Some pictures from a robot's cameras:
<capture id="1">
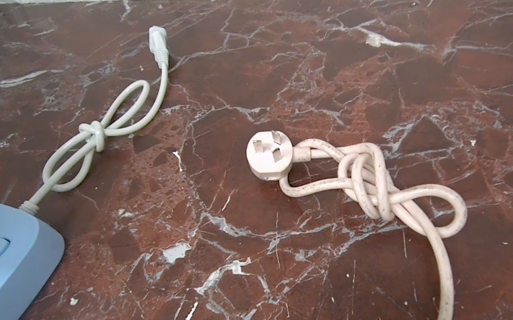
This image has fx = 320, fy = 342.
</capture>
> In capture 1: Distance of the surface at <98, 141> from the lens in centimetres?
From the lens, the surface at <98, 141> is about 33.5 cm away.
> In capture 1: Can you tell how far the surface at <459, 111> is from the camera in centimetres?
Along the camera's viewing axis, the surface at <459, 111> is 26.6 cm out.
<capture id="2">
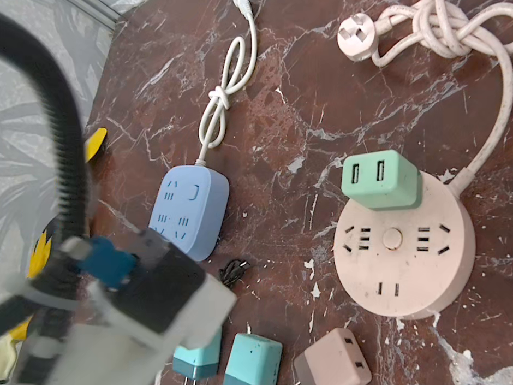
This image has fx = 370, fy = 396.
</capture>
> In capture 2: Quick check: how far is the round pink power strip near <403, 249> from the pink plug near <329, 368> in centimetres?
Taking depth into account, the round pink power strip near <403, 249> and the pink plug near <329, 368> are 9.7 cm apart.
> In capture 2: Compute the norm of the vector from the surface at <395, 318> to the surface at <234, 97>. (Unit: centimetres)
The distance from the surface at <395, 318> to the surface at <234, 97> is 33.2 cm.
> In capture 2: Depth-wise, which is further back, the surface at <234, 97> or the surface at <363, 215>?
When the surface at <234, 97> and the surface at <363, 215> are compared by camera distance, the farther is the surface at <234, 97>.
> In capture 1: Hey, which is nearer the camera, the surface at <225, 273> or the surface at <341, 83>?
Of the surface at <225, 273> and the surface at <341, 83>, nearest the camera position is the surface at <225, 273>.
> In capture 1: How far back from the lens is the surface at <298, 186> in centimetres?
The surface at <298, 186> is at a depth of 26.0 cm.
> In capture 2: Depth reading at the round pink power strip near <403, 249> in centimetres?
The round pink power strip near <403, 249> sits 23.8 cm from the camera.
